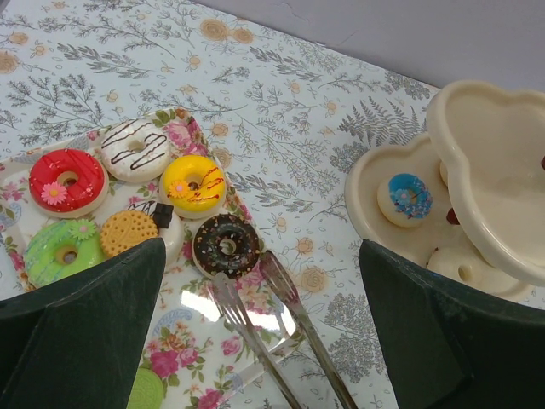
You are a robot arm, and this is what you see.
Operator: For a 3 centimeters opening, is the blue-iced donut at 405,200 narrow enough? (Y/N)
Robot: N
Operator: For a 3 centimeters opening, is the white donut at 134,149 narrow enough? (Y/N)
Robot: N
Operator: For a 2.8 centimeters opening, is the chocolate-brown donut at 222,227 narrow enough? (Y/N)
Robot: N
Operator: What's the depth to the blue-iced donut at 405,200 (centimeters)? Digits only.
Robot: 39.7
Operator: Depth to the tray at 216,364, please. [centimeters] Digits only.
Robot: 31.4
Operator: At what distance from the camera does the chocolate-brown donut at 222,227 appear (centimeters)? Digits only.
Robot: 33.3
